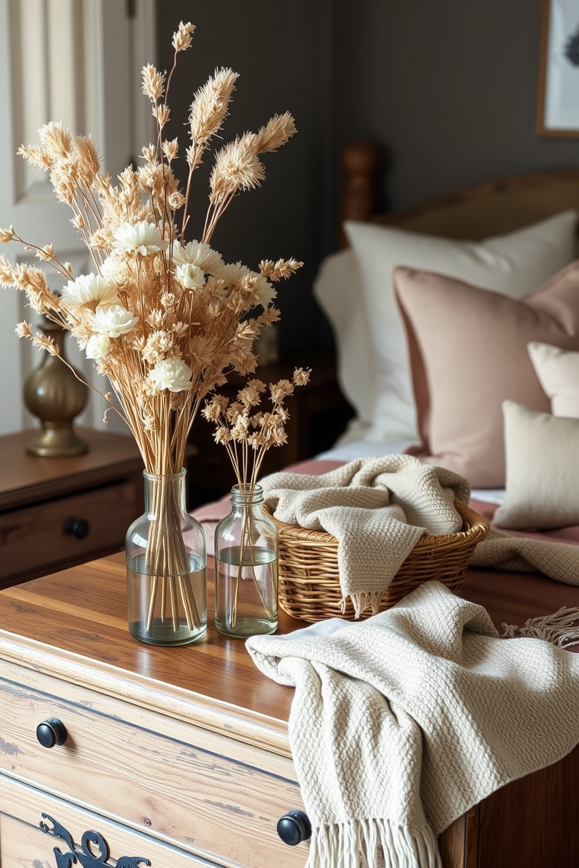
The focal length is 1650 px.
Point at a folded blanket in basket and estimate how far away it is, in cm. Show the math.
Position in the image: (370, 514)
Endpoints: (276, 517), (467, 501)
Span in pixels = sqrt((467 - 276)^2 + (517 - 501)^2) = 192 px
Real span: about 21.4 cm
Distance from the camera = focal length * real span / span in pixels = 1650 * 21.4 / 192 = 183.9 cm
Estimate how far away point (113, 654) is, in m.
1.733
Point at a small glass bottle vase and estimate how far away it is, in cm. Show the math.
Position in the image: (166, 567)
Endpoints: (164, 475), (169, 643)
Span in pixels = sqrt((169 - 164)^2 + (643 - 475)^2) = 168 px
Real span: about 17.7 cm
Distance from the camera = focal length * real span / span in pixels = 1650 * 17.7 / 168 = 173.8 cm
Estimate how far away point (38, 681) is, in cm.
177.1
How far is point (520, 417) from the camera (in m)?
2.191
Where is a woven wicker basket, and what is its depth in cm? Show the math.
Position in the image: (323, 574)
Endpoints: (279, 581), (488, 532)
Span in pixels = sqrt((488 - 279)^2 + (581 - 532)^2) = 215 px
Real span: about 23.2 cm
Distance from the camera = focal length * real span / span in pixels = 1650 * 23.2 / 215 = 178.0 cm
